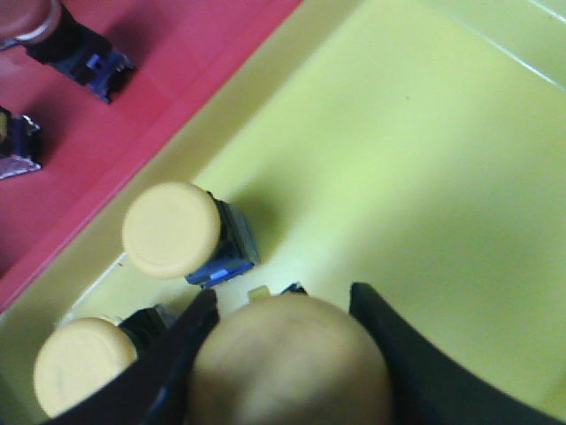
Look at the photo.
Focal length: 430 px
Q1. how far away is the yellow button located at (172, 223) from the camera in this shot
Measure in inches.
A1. 6.5 inches.

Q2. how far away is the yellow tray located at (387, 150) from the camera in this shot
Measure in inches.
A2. 9.2 inches.

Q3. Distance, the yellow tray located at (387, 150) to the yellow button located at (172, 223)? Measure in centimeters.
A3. 12.5 centimeters.

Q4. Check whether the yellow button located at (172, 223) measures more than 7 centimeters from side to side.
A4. No.

